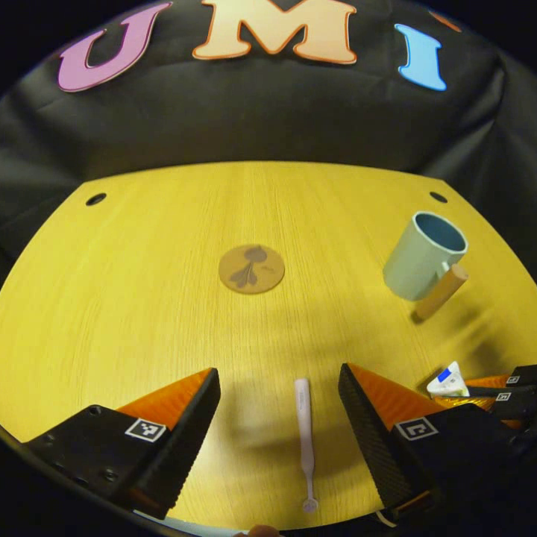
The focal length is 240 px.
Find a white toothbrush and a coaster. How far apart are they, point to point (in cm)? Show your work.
White toothbrush: pixel (304, 412), depth: about 19.1 cm
Coaster: pixel (251, 263), depth: about 32.0 cm
Difference across the image: about 17.7 cm
Depth difference = 32.0 - 19.1 = 12.9 cm
Distance = sqrt(difference across the image^2 + depth difference^2) = sqrt(17.7^2 + 12.9^2) = 21.9 cm
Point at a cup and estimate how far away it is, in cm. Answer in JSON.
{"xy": [430, 248], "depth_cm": 23.2}
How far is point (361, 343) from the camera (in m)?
0.252
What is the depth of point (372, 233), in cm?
40.7
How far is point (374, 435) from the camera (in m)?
0.073
